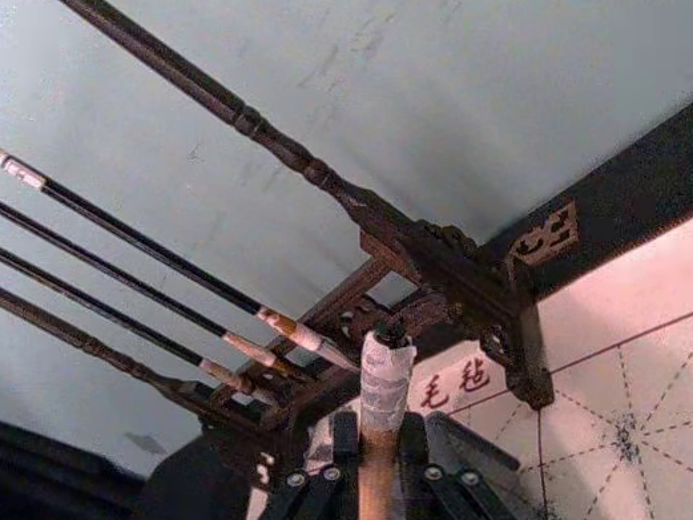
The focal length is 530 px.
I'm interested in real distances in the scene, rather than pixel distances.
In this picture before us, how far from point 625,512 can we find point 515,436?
0.073 metres

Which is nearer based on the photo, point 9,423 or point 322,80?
point 322,80

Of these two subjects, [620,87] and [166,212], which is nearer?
[620,87]

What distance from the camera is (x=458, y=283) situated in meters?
0.279

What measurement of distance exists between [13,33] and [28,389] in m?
0.585

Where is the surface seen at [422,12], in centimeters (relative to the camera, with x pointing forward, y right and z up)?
(30.0, 4.4, 14.3)

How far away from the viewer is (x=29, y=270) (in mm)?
329

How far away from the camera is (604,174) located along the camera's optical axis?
334mm

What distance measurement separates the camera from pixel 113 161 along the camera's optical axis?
1.393 feet

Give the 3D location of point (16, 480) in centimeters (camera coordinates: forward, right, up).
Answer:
(84.1, -53.0, -35.6)

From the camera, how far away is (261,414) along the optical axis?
0.433 metres

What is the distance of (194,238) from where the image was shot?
1.552 feet

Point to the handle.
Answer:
(382,386)

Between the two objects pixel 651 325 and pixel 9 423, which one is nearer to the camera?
pixel 651 325

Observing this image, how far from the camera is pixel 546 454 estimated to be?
0.254 m

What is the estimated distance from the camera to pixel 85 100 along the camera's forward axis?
38.6 cm

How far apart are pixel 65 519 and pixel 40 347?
0.375m

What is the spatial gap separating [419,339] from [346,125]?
6.65 inches
